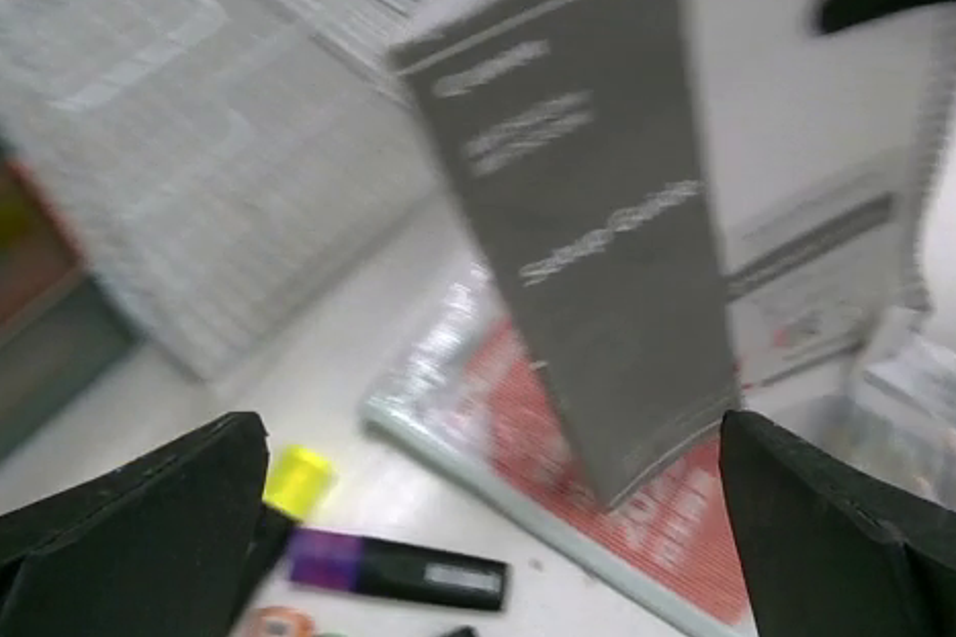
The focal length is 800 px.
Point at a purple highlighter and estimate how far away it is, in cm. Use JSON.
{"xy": [394, 568], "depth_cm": 37.7}
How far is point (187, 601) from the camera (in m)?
0.114
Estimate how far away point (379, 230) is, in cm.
47.8
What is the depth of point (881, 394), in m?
0.459
